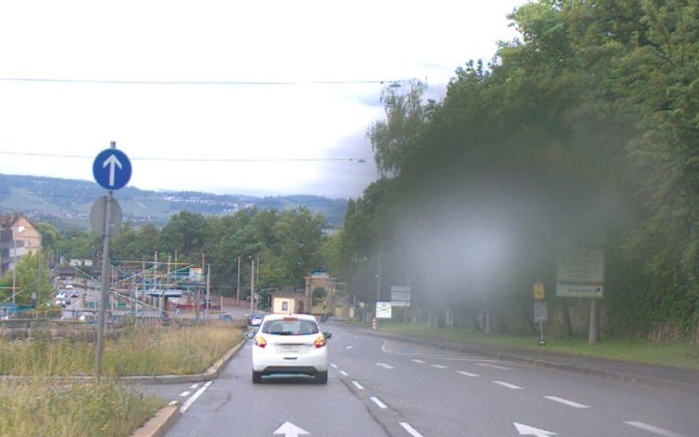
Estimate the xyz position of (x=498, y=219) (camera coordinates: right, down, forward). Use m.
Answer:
(7.66, 0.05, 70.31)

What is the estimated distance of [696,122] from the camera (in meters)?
35.8

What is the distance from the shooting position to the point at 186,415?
770 inches

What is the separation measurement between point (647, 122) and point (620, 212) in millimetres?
9278

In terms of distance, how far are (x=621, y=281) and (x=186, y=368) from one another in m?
33.5

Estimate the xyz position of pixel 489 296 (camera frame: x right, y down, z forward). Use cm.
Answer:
(776, 410, 7546)

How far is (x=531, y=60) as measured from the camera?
62.5 meters

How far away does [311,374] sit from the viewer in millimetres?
29552

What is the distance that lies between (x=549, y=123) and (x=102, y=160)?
42153 millimetres

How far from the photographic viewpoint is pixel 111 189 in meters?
20.0

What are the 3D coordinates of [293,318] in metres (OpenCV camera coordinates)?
(-1.21, 2.06, 29.43)

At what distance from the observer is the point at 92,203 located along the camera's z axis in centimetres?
1985

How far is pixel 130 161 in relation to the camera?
20092 millimetres

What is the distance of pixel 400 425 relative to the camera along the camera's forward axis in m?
18.5

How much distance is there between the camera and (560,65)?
194 feet

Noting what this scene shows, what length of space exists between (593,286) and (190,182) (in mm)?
39649
